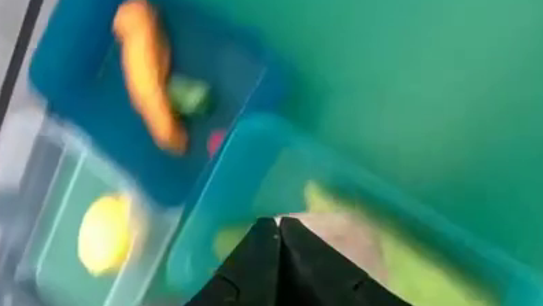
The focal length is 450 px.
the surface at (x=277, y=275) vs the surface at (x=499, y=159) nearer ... the surface at (x=277, y=275)
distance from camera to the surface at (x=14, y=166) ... 0.40 metres
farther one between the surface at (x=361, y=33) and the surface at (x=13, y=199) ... the surface at (x=13, y=199)
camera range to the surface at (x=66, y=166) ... 0.42 metres
